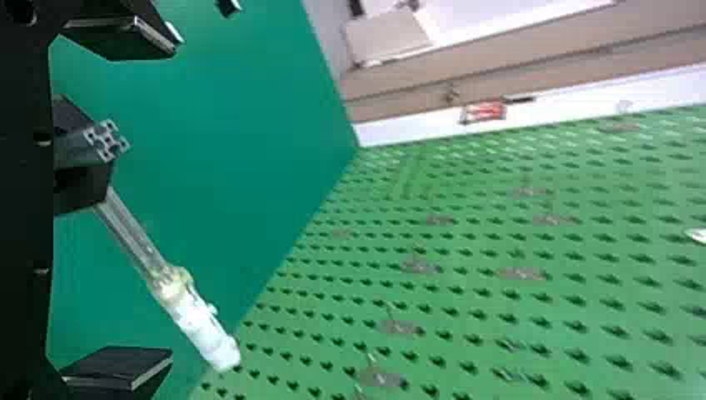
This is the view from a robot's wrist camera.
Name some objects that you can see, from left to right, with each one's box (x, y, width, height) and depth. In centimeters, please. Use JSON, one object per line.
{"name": "small white object", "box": [160, 285, 81, 87], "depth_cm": 40.2}
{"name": "metal peg hook", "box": [358, 353, 47, 35], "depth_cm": 61.3}
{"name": "metal peg hook", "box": [378, 303, 42, 34], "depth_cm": 68.2}
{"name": "metal peg hook", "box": [401, 245, 39, 28], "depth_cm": 78.6}
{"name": "metal peg hook", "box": [513, 173, 36, 24], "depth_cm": 85.1}

